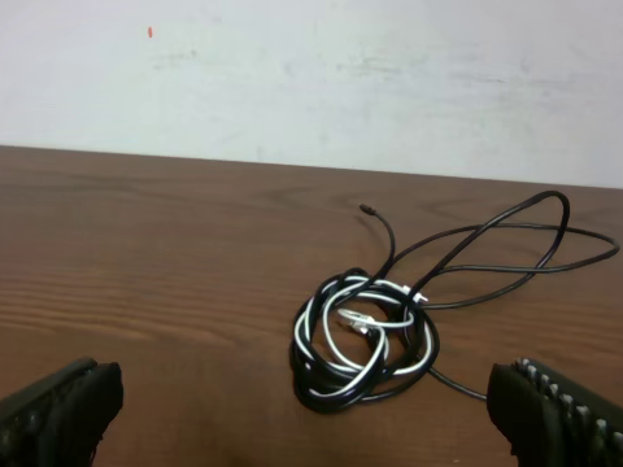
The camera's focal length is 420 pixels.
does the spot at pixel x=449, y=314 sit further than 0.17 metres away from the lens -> yes
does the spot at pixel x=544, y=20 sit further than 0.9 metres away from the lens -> no
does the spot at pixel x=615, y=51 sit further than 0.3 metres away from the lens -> yes
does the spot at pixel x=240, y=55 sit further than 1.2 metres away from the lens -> no
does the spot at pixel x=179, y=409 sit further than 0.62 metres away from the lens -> no
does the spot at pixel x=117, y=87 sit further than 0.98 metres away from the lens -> no
